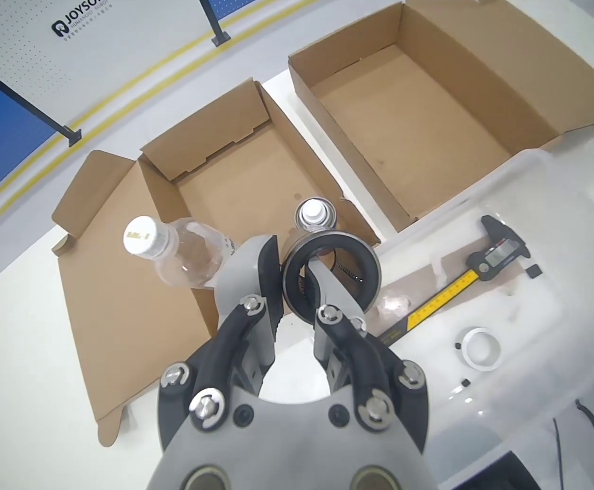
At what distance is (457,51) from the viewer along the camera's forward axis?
1.025 feet

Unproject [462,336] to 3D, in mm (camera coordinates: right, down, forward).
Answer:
(198, 109, 264)

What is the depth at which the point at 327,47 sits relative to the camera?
361mm

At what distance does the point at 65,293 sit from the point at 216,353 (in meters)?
0.49

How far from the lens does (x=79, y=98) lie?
1.66 meters

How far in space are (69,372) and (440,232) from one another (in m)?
0.61

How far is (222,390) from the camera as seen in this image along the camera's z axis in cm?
6.3

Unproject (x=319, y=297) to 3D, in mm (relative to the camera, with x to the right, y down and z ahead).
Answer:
(11, 25, 109)

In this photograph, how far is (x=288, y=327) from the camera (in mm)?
302

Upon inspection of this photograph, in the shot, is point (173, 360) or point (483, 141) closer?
point (173, 360)

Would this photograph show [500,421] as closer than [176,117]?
Yes

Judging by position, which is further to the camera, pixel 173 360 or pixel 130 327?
pixel 130 327

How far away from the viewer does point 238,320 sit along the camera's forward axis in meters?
0.09

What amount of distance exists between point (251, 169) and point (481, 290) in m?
0.37

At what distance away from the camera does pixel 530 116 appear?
26.8cm

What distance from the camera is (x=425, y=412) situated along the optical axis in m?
0.06

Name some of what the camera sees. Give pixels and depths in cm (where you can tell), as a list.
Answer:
- spray can (314, 213): 21.7 cm
- clear water bottle (182, 253)
- black bearing ring (345, 253)

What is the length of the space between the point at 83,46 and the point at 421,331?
8.239 feet
